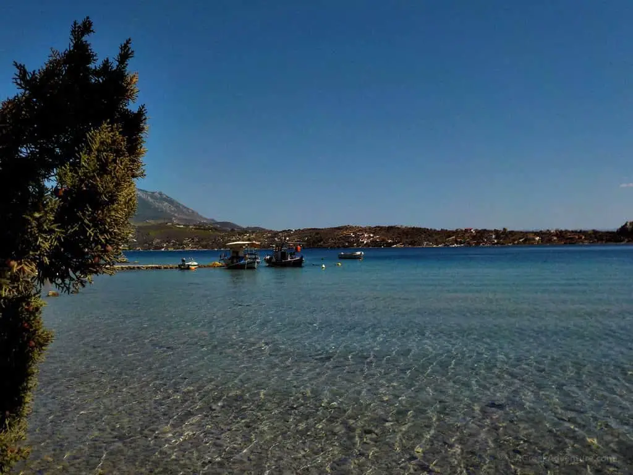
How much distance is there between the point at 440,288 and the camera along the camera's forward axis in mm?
53219

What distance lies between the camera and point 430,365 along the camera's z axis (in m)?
18.9

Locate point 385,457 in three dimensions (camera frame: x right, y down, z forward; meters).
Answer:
(1.59, 5.07, 10.97)

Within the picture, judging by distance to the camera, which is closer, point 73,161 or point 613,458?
point 73,161

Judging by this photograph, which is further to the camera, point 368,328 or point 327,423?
point 368,328

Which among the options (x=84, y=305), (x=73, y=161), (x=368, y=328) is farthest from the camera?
(x=84, y=305)

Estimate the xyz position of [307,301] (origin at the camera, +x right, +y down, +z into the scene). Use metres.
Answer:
(-0.81, 5.75, 42.75)

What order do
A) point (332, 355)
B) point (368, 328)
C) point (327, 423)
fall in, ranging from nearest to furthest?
point (327, 423), point (332, 355), point (368, 328)

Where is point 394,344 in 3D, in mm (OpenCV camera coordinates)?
(3790, 5198, 23062)

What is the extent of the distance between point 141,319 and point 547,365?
25720 millimetres

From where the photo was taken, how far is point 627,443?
11.3 meters

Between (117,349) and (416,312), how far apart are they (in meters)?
20.4

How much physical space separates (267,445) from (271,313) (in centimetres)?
2382

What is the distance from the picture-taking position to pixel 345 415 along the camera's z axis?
44.7 feet

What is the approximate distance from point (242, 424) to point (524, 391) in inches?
356

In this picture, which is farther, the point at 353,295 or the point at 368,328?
the point at 353,295

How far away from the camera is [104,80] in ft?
29.2

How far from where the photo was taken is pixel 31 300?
8211 millimetres

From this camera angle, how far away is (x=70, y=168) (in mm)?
7844

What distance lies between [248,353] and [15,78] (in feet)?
51.5

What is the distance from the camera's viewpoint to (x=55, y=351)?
886 inches

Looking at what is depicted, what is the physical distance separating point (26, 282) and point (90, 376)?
1191cm

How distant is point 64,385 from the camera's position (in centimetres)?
1697
